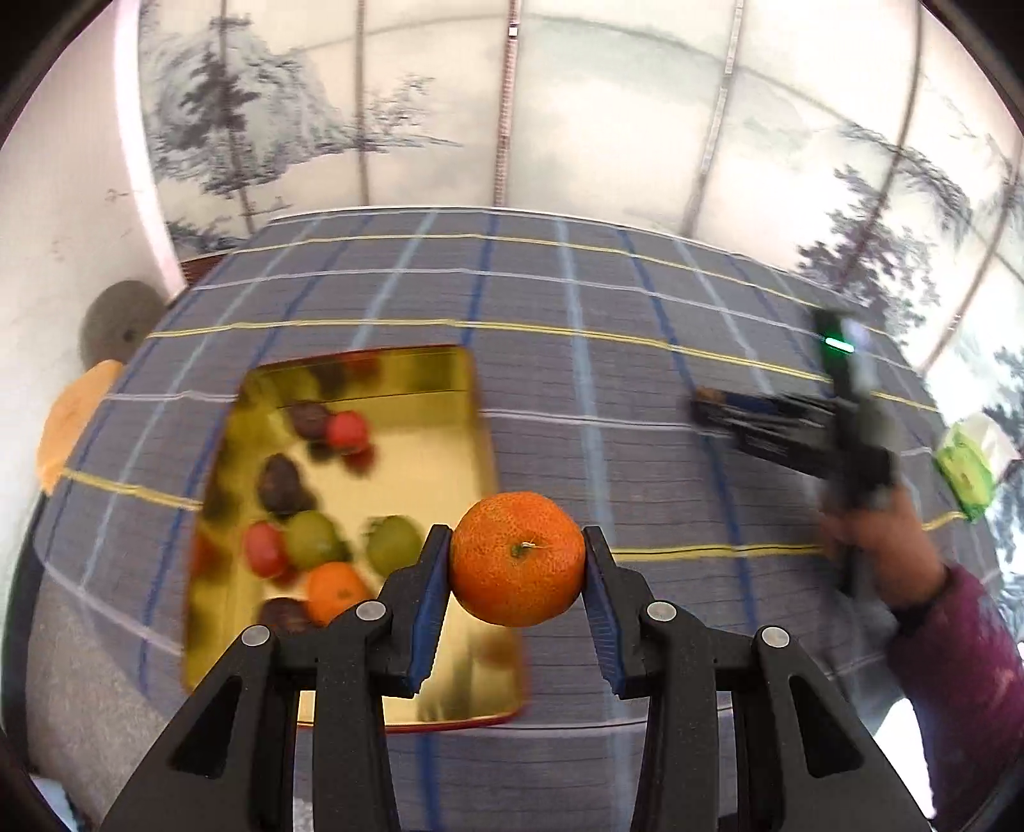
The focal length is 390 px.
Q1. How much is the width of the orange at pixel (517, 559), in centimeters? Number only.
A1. 3.6

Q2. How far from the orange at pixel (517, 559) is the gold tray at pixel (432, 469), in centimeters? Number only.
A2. 18.2

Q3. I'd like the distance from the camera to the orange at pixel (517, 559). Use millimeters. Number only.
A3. 94

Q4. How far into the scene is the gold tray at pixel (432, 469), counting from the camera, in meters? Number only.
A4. 0.266

